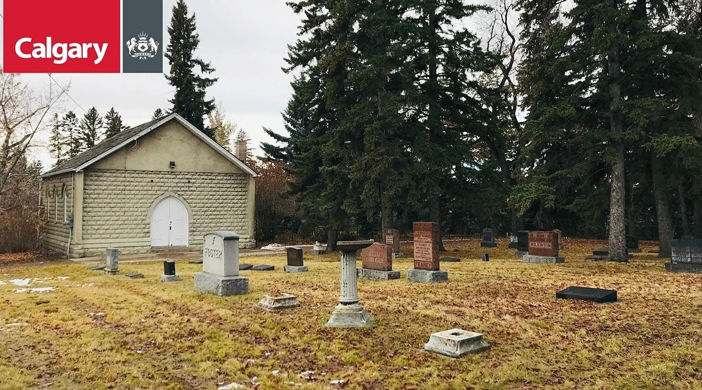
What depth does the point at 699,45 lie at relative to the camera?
17562mm

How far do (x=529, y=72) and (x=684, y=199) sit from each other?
14327 millimetres

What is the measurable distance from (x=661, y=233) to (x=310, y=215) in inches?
610

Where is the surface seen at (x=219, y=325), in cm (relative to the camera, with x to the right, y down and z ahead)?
(-232, 229, 831)

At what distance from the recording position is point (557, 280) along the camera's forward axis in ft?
44.1

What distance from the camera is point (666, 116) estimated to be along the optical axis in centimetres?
1806

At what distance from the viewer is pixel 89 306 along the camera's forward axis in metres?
10.1

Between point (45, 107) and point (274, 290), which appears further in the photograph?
point (45, 107)

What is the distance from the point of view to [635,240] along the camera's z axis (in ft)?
81.3

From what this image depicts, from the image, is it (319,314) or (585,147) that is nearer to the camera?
(319,314)

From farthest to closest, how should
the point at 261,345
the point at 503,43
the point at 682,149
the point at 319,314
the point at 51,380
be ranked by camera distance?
1. the point at 503,43
2. the point at 682,149
3. the point at 319,314
4. the point at 261,345
5. the point at 51,380

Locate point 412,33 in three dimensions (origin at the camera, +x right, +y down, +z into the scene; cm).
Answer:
(268, -709, 2077)

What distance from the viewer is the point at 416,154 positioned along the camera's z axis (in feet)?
69.6

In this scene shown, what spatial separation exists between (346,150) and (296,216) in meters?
11.6

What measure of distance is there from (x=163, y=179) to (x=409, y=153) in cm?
1245

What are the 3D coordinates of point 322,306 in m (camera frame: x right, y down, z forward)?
(-0.59, 2.29, 9.71)

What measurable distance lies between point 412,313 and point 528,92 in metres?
14.3

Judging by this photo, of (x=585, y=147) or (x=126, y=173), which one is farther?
(x=126, y=173)

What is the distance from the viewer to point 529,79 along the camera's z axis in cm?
1938

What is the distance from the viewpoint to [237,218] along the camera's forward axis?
26125mm

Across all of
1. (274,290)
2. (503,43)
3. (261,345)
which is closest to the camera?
(261,345)

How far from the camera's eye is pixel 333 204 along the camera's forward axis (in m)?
22.1

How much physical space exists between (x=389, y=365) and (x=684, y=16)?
18297 millimetres
